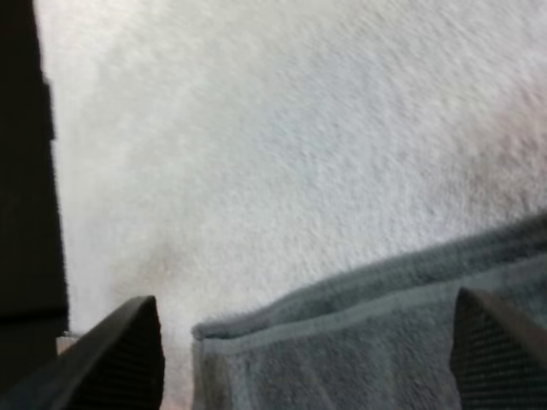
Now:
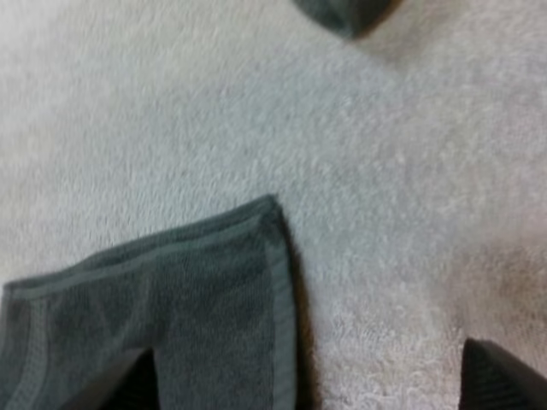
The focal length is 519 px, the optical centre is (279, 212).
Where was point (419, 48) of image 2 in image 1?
out of view
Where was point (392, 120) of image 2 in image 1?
out of view
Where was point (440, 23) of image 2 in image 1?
out of view
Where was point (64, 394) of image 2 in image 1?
out of view
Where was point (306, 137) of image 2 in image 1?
out of view
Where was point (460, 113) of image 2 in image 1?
out of view
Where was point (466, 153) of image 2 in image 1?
out of view
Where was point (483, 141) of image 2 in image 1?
out of view
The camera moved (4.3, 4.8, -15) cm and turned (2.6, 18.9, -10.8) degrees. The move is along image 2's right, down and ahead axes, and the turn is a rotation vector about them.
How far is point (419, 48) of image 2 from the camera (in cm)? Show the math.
Same point in image 1: out of view, so can't triangulate
Estimated depth ≈ 28.8 cm
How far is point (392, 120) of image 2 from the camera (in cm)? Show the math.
Same point in image 1: out of view, so can't triangulate
Estimated depth ≈ 28.9 cm
